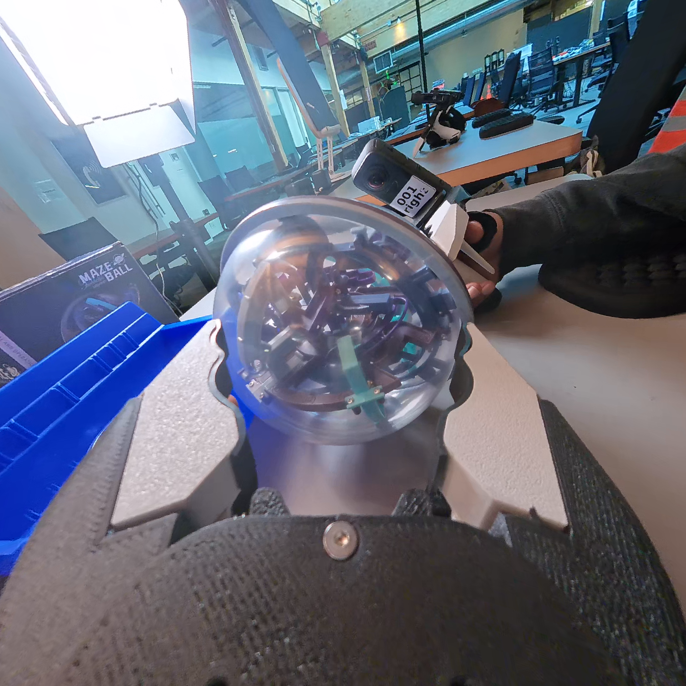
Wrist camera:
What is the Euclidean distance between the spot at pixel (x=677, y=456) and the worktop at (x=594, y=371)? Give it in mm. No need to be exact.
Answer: 67 mm
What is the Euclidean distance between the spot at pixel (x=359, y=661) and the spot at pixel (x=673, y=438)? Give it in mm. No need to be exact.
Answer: 220 mm
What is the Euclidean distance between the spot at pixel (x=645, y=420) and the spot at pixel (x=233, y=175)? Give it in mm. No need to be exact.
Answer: 5397 mm
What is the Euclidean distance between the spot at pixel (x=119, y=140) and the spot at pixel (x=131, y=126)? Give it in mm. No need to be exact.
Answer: 37 mm
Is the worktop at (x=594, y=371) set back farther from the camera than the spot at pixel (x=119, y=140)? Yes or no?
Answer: no
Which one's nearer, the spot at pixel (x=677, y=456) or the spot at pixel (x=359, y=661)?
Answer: the spot at pixel (x=359, y=661)
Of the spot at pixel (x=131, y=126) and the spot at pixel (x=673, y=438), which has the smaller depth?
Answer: the spot at pixel (x=673, y=438)
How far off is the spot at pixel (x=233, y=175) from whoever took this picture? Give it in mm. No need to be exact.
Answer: 4480 mm
